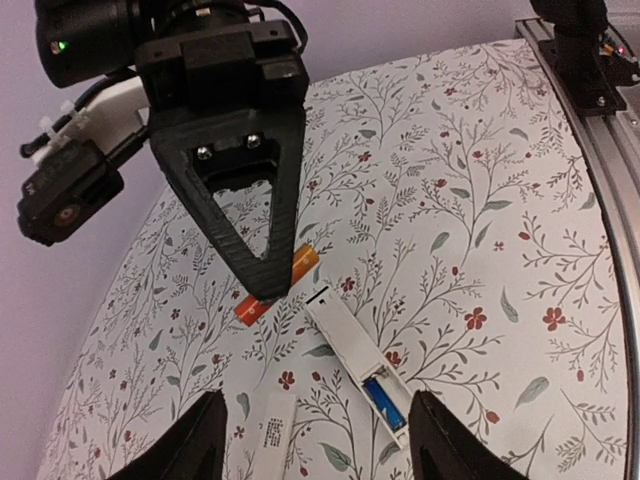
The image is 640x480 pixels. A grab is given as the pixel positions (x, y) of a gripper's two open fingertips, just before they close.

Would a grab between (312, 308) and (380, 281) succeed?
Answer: No

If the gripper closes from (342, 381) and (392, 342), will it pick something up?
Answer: Yes

